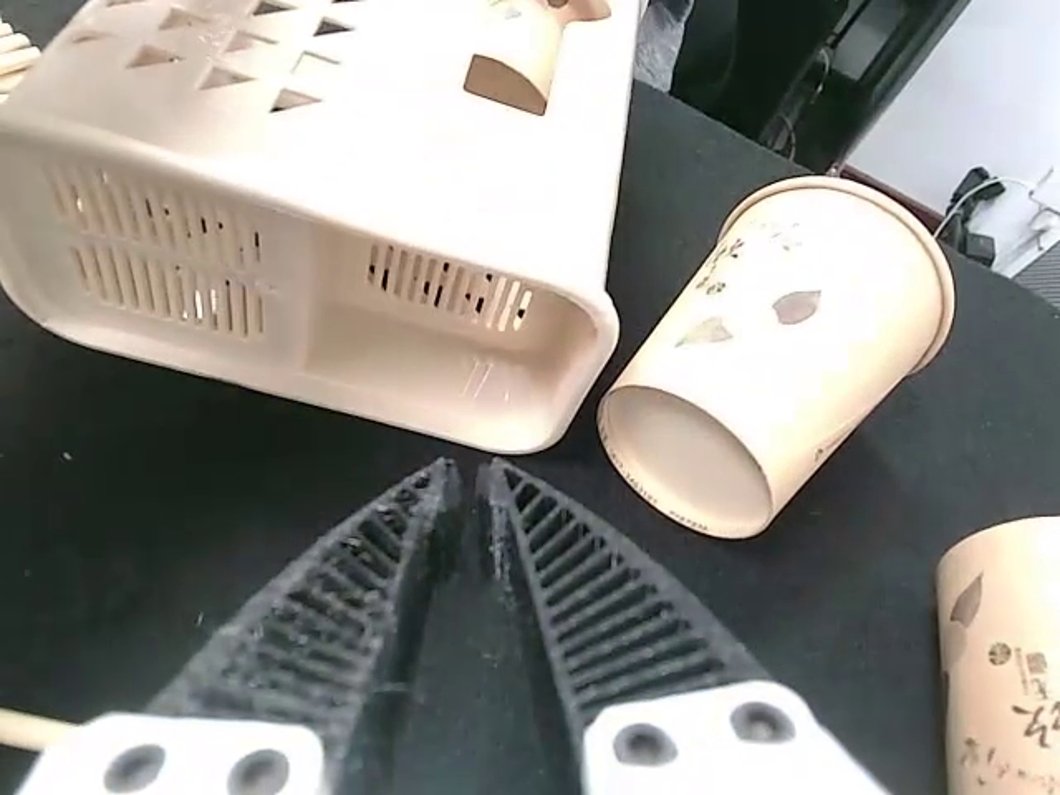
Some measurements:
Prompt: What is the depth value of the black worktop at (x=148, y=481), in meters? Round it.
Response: 0.19 m

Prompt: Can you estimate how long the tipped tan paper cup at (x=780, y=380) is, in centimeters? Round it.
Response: 11 cm

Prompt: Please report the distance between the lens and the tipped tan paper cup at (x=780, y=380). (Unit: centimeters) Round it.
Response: 19 cm

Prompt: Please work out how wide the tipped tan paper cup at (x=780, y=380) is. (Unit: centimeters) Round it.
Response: 6 cm

